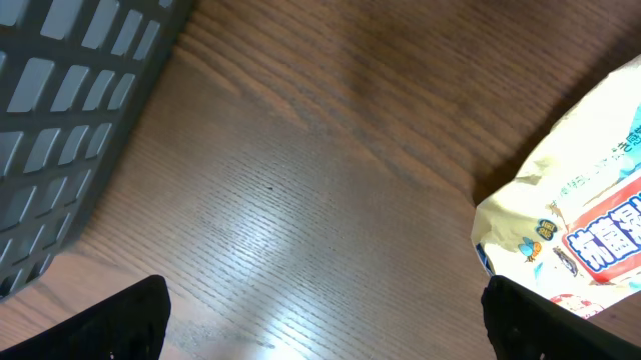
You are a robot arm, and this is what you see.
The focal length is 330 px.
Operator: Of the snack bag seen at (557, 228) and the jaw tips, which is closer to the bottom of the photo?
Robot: the jaw tips
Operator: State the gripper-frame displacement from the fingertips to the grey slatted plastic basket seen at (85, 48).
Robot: left 11.3 centimetres; up 6.1 centimetres; forward 9.5 centimetres
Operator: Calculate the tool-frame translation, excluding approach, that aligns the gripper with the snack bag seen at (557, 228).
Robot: right 15.9 centimetres; down 5.2 centimetres
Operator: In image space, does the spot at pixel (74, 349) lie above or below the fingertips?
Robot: below
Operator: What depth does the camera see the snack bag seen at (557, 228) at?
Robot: ~21.7 centimetres
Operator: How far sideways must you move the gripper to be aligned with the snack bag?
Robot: right 15.9 centimetres
